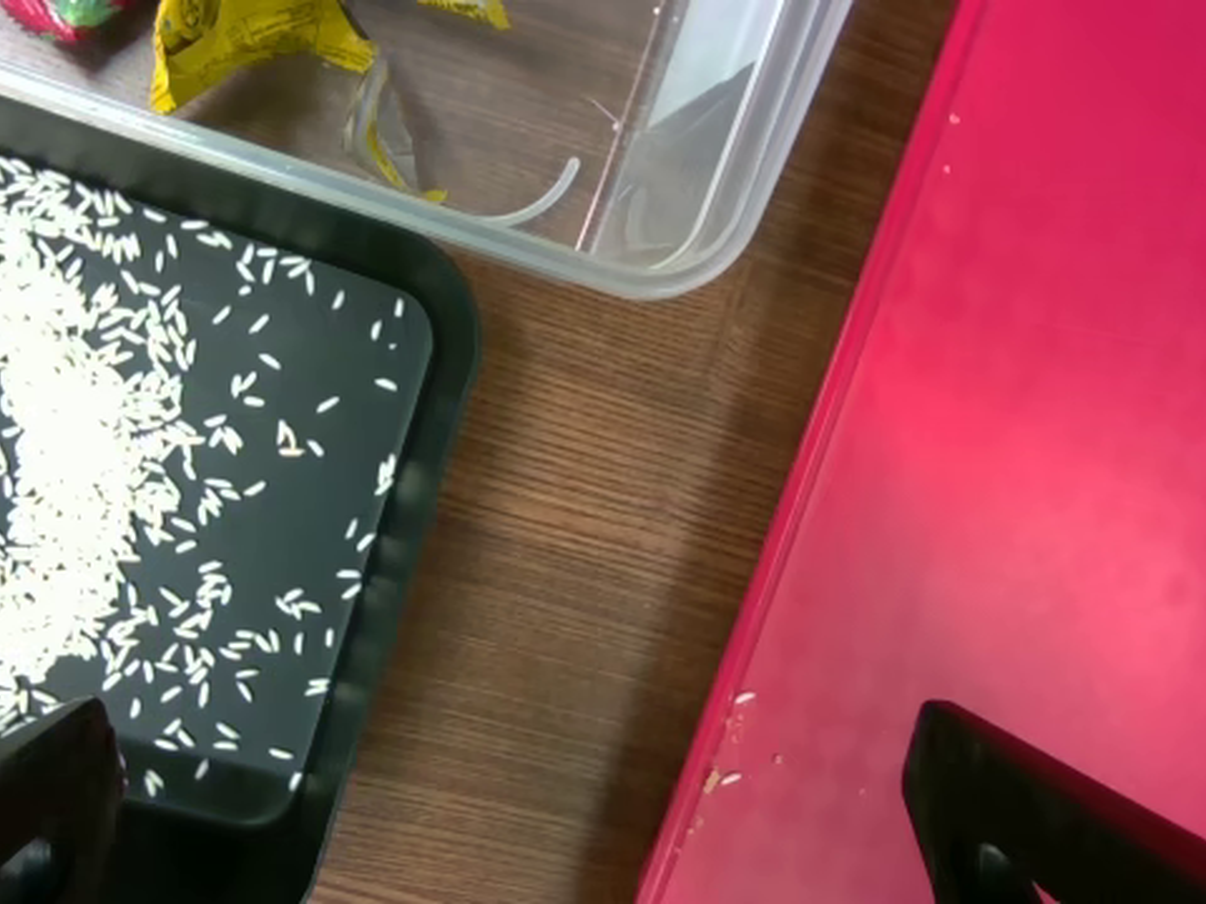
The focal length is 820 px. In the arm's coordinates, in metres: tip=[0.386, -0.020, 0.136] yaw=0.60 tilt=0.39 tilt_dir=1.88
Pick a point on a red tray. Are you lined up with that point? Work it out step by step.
Red tray: pixel (1038, 563)
Where the gripper would land: (458, 526)
Error right in the image ≈ 0.187 m
Error up in the image ≈ -0.013 m
Image right, in the arm's axes = (cos(yaw), sin(yaw)) = (cos(0.60), sin(0.60)) = (0.825, 0.565)
Image up, in the arm's axes = (-sin(yaw), cos(yaw)) = (-0.565, 0.825)
Move = error right × image right + error up × image up = 0.187 × (0.825, 0.565) + (-0.013) × (-0.565, 0.825) = (0.162, 0.095) m
Target = tip + move = (0.386, -0.020) + (0.162, 0.095) = (0.548, 0.075) m
Length of the move = √(0.162² + 0.095²) = 0.188 m
Lined up (within 0.02 m)? 0.188 ≥ 0.02, so no
